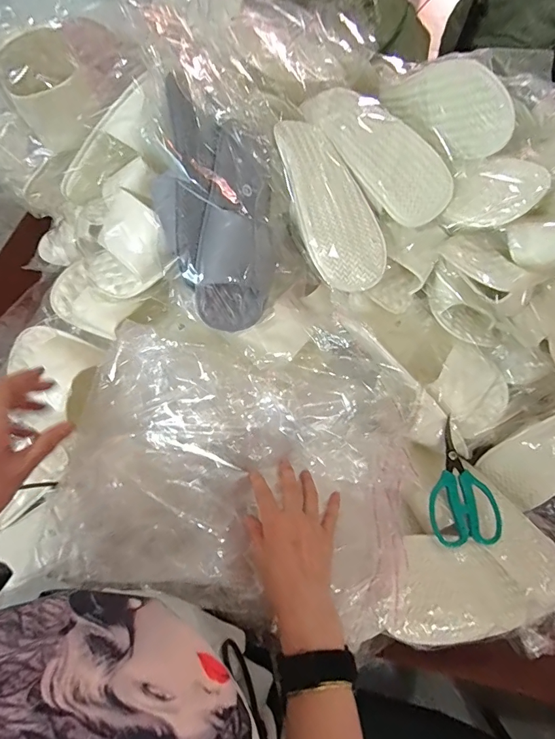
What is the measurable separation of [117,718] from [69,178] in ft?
1.90

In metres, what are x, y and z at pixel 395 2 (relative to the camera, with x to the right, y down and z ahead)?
(0.406, -1.263, 1.377)

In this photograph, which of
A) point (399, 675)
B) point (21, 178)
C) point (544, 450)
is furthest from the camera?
point (399, 675)

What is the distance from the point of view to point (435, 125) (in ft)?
1.73

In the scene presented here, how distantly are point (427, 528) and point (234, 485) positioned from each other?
0.24m

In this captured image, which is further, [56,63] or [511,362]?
[511,362]

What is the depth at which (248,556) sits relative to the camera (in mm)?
443

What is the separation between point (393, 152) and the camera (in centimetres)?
49.9

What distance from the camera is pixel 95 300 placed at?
0.49 meters

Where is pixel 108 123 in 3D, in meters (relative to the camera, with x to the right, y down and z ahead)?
(-0.211, -0.308, 0.502)

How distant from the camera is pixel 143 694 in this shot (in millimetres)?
244

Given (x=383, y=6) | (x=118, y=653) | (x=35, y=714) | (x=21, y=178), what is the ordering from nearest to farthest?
(x=35, y=714)
(x=118, y=653)
(x=21, y=178)
(x=383, y=6)

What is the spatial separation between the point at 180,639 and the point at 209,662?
2.7cm

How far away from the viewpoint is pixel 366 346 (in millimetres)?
467

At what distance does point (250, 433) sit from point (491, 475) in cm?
34.6

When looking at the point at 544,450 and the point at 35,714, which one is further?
the point at 544,450

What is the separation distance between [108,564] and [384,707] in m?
0.71

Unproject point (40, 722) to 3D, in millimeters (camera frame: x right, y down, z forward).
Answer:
(-116, 173, 196)

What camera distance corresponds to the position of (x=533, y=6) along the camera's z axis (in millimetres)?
1591

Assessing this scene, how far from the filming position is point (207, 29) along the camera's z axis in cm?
47.8

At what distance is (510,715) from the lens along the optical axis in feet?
3.30

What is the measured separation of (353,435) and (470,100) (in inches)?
16.40

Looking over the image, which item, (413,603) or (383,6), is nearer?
(413,603)
